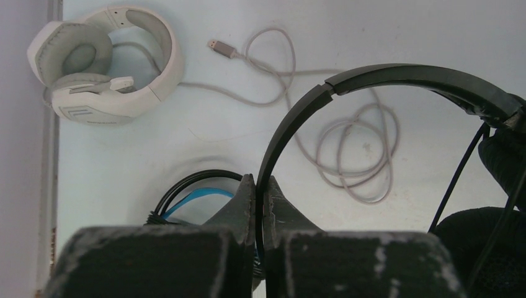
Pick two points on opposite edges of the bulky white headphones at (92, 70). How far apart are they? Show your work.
Real size ≈ 19.9 cm
Edges: (44, 84), (179, 47)
Size in pixels = √((179 - 44)² + (84 - 47)²) = 140 px
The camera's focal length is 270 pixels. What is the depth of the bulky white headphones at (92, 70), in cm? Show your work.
Depth = focal length × real size / size in pixels = 270 × 19.9 / 140 = 38.4 cm
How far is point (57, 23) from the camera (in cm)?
37.1
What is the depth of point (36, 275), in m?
0.45
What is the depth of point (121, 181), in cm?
42.5
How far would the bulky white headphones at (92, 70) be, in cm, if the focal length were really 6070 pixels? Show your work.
Depth = focal length × real size / size in pixels = 6070 × 19.9 / 140 = 862.8 cm
